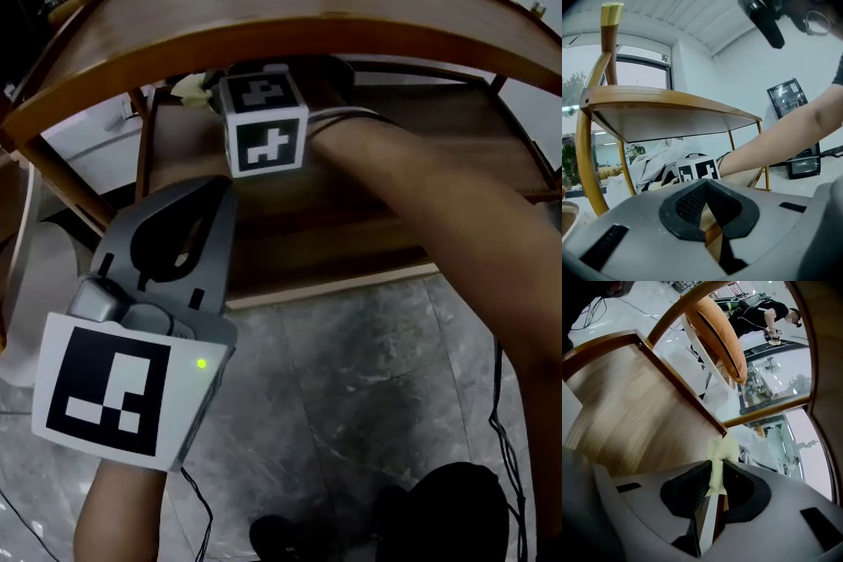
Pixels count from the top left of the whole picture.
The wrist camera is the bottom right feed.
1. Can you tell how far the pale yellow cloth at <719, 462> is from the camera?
Approximately 10.1 centimeters.
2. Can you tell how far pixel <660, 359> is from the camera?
Approximately 10.0 centimeters.
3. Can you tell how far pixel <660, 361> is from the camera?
Approximately 10.0 centimeters.
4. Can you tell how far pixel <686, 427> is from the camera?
Approximately 13.4 centimeters.
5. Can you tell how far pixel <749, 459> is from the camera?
Approximately 28.6 centimeters.
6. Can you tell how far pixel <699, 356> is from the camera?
Approximately 25.4 centimeters.
